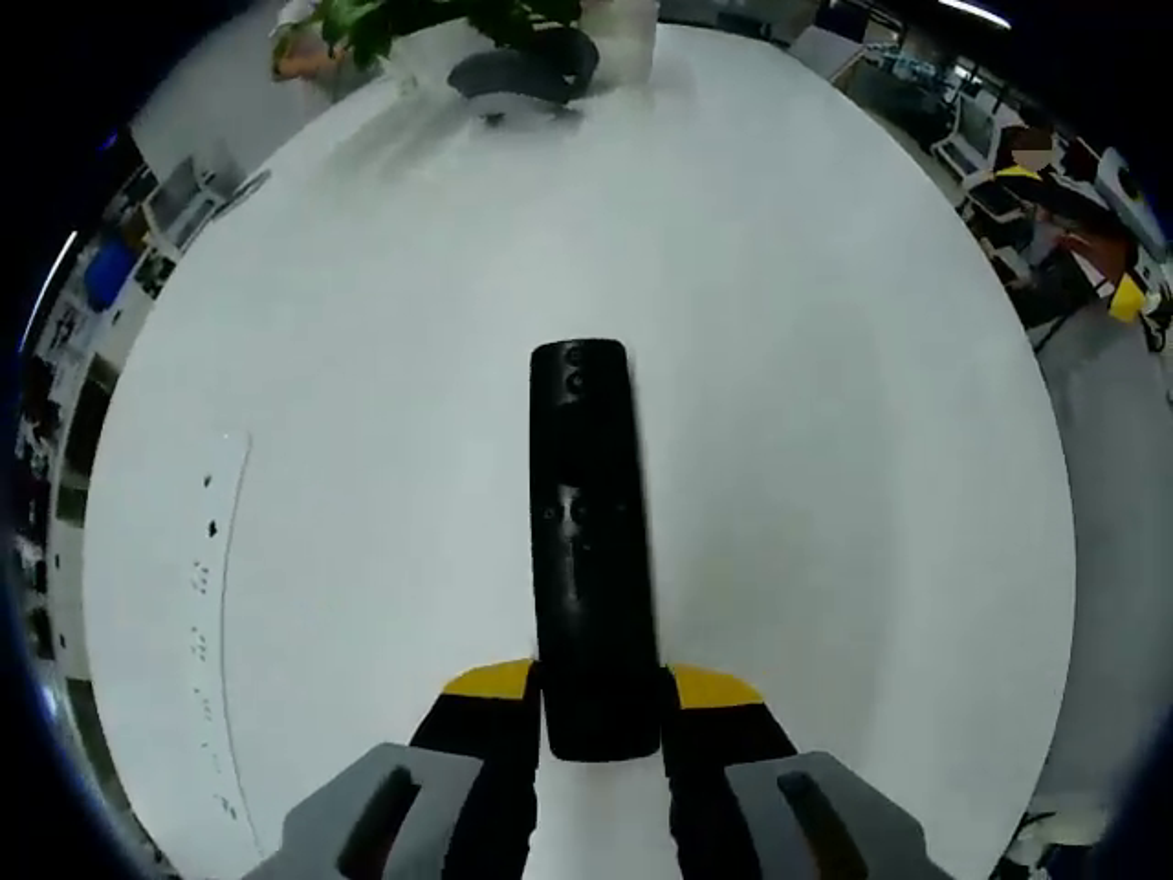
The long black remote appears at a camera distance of 12.1 centimetres.
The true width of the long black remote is 3.7 centimetres.
